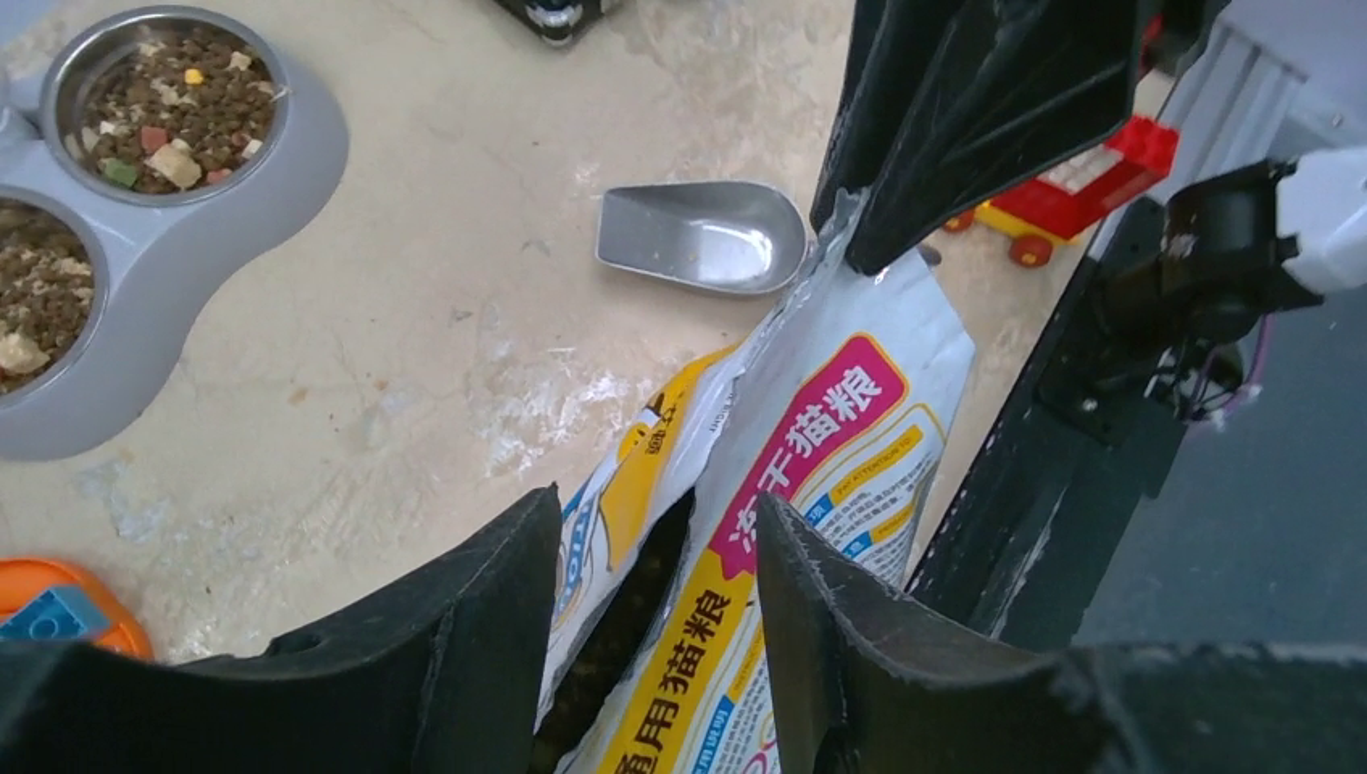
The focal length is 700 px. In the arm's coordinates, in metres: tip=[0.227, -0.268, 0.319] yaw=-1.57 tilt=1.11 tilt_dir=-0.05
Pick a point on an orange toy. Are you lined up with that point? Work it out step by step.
Orange toy: pixel (41, 571)
Spot straight below the gripper: (632, 556)
Gap right in the image ≈ -0.330 m
Gap up in the image ≈ -0.011 m
Image right, in the arm's axes = (cos(yaw), sin(yaw)) = (cos(-1.57), sin(-1.57)) = (0.001, -1.000)
Image up, in the arm's axes = (-sin(yaw), cos(yaw)) = (1.000, 0.001)
Move = gap right * image right + gap up * image up = -0.330 * (0.001, -1.000) + (-0.011) * (1.000, 0.001) = (-0.011, 0.330) m
New position = tip + move = (0.227, -0.268) + (-0.011, 0.330) = (0.216, 0.062) m
Length of the move = sqrt((-0.011)^2 + 0.330^2) = 0.330 m
Lined up (within 0.02 m)? 0.330 >= 0.02, so no
